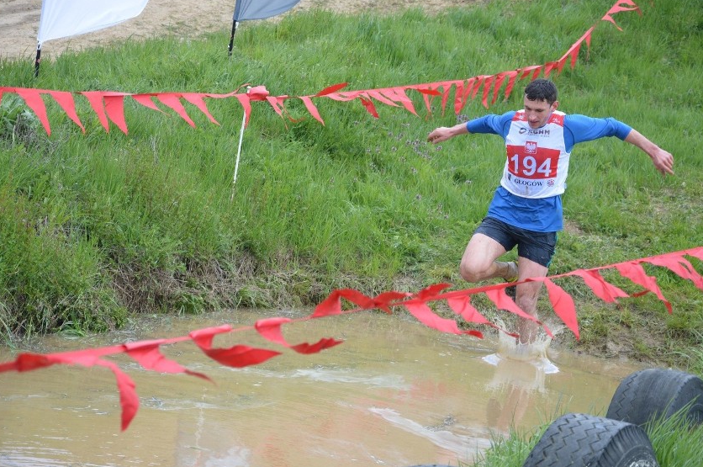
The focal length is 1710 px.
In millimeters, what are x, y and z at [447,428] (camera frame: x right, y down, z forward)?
(568, 1151, 10095)

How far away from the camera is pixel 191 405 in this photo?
9.74 meters

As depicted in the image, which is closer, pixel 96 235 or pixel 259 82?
pixel 96 235

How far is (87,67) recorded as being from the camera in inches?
761

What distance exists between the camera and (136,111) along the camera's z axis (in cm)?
1707

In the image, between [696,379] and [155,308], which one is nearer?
[696,379]

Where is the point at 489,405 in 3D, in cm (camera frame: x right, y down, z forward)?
(92, 114, 1139)

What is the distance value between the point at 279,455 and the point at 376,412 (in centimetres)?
176

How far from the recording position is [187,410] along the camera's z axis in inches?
377

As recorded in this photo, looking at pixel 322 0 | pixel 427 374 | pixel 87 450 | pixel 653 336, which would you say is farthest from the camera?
pixel 322 0

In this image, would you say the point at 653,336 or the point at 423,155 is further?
the point at 423,155

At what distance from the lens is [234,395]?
10289mm

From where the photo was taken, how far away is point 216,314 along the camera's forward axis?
45.7ft

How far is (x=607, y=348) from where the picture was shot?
14.5 meters

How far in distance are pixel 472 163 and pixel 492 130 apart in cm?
653

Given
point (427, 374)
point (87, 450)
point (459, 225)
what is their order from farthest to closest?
point (459, 225)
point (427, 374)
point (87, 450)

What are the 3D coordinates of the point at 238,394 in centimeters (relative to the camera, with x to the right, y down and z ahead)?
(-69, 97, 1038)

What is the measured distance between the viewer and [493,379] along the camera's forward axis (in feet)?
41.1

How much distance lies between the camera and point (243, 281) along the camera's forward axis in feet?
48.4

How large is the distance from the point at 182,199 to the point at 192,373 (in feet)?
32.7

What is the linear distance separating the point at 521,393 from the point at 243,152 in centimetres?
617

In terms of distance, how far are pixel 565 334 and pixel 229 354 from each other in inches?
395

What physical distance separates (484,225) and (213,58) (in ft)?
26.2
